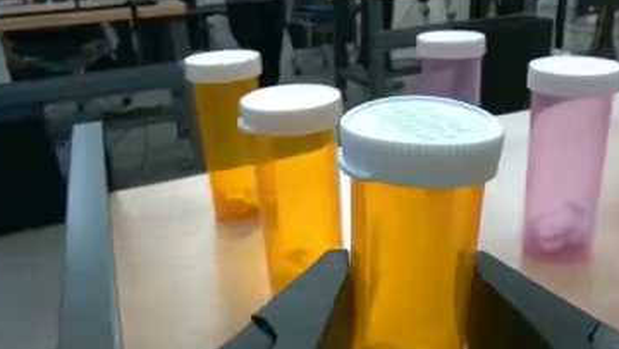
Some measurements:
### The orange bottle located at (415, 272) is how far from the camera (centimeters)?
8.9 cm.

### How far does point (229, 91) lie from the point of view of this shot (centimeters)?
19.6 cm.

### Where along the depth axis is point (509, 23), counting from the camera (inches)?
124.3 in.

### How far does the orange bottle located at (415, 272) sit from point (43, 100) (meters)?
2.661 m.

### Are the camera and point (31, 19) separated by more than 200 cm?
Yep.

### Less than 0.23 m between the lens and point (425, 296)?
Yep.

